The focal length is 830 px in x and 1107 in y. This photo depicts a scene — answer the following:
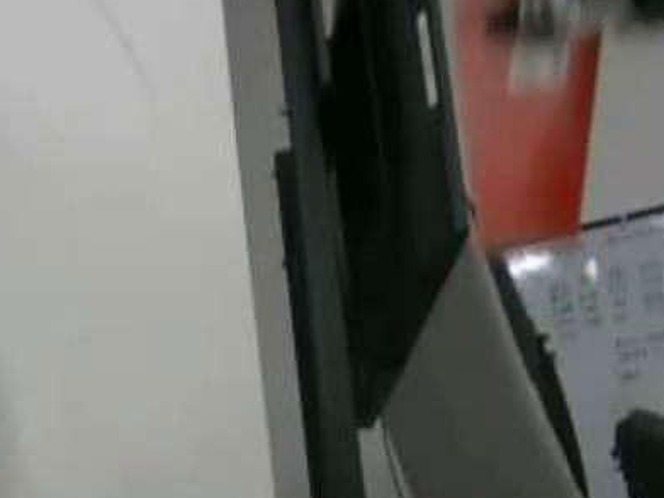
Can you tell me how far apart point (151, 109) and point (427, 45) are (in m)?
0.30

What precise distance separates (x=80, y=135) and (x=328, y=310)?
340mm

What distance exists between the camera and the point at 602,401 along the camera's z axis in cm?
286.3

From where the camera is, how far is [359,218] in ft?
3.73

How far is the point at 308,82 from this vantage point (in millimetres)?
1079

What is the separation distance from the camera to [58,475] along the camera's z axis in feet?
2.75

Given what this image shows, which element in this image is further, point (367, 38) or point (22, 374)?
point (367, 38)

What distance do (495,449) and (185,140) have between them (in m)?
1.23

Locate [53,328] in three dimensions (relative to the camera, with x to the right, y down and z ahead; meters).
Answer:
(-0.301, 0.064, 0.868)

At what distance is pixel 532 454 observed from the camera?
6.160 ft

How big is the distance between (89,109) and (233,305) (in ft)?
0.77

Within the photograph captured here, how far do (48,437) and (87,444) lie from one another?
0.141 feet

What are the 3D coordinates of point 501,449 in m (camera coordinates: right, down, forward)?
(0.383, 0.348, 1.932)

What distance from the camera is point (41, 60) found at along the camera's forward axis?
3.032 ft

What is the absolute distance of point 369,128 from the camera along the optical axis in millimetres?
1090

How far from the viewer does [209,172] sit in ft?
3.02

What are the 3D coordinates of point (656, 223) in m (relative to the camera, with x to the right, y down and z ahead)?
(1.072, -0.048, 2.992)

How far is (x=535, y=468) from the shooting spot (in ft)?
6.20

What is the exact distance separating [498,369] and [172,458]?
44.62 inches
